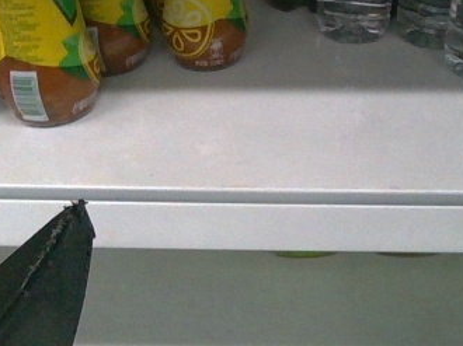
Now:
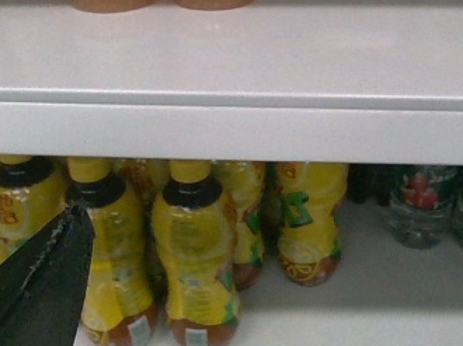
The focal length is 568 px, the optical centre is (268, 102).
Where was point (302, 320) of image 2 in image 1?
[188, 97]
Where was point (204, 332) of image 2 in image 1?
[33, 76]
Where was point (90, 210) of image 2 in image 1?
out of view
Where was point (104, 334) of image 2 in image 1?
out of view
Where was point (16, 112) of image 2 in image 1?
out of view
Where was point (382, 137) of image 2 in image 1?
out of view
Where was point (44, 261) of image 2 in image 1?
on the gripper
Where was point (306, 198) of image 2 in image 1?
out of view
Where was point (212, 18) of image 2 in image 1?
out of view
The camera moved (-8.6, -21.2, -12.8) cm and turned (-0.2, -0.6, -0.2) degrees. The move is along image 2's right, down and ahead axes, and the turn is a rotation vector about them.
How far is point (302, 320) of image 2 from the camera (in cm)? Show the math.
Match in image 1: (188, 97)
Lens distortion: small
Corrected for the turn = (188, 97) rotated by (0.2, 0.6, 0.2) degrees = (194, 95)
Disparity in y = 95 − 320 = -225 px
Pixels from centre = 95 − 102 = -7 px
Depth = (focal length × move down − pixels from centre × move ahead) ÷ disparity = (568 × (-21.2) − (-7) × (-12.8)) ÷ (-225) = (-12041.6 − 89.6) ÷ (-225) = -12131.2 ÷ (-225) = 53.9 cm
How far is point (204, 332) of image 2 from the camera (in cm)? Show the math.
Match in image 1: (33, 76)
Lens distortion: small
Corrected for the turn = (33, 76) rotated by (0.2, 0.6, 0.2) degrees = (40, 73)
Disparity in y = 73 − 332 = -259 px
Pixels from centre = 73 − 102 = -29 px
Depth = (focal length × move down − pixels from centre × move ahead) ÷ disparity = (568 × (-21.2) − (-29) × (-12.8)) ÷ (-259) = (-12041.6 − 371.2) ÷ (-259) = -12412.8 ÷ (-259) = 47.9 cm
